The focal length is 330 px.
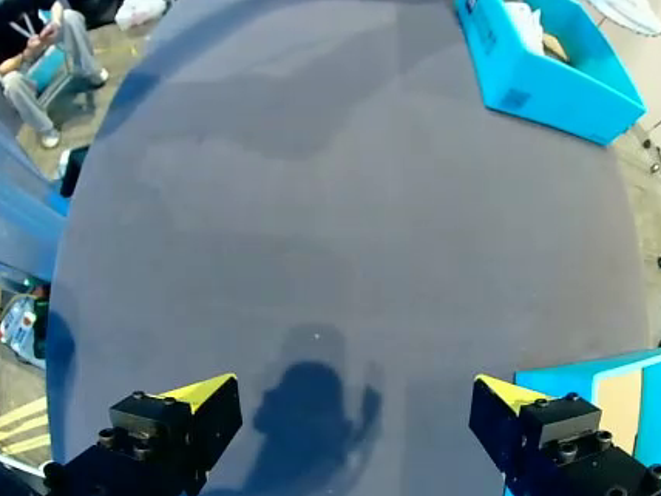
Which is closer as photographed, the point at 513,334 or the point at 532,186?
the point at 513,334

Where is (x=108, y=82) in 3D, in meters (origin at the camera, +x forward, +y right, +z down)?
(1.426, -1.342, -0.993)

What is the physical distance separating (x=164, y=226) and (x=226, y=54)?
1.048 ft

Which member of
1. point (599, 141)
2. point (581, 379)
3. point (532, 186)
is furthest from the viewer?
point (599, 141)

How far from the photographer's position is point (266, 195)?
1.292ft

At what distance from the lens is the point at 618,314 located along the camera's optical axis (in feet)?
1.187

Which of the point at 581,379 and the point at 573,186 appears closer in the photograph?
the point at 581,379

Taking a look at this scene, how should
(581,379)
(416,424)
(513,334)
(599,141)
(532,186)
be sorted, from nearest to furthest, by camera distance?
(581,379) → (416,424) → (513,334) → (532,186) → (599,141)

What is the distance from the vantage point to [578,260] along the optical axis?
0.386 m

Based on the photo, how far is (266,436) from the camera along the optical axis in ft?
1.022

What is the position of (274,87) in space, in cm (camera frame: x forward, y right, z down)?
(44.8, -8.9, -24.4)

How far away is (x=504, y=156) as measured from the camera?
430mm

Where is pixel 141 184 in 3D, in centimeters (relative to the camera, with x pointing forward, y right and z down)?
(39.5, -26.5, -9.0)

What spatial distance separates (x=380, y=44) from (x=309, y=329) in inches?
19.07

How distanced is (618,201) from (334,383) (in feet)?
1.930

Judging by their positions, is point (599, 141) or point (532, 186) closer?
point (532, 186)

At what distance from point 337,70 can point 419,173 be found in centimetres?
22.0

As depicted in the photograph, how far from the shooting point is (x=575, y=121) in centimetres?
42.3

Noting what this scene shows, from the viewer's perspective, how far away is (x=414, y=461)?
1.003ft

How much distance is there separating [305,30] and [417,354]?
0.559 m

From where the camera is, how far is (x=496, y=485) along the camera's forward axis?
0.958 feet

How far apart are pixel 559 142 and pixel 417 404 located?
1.618ft

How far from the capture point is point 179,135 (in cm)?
41.9
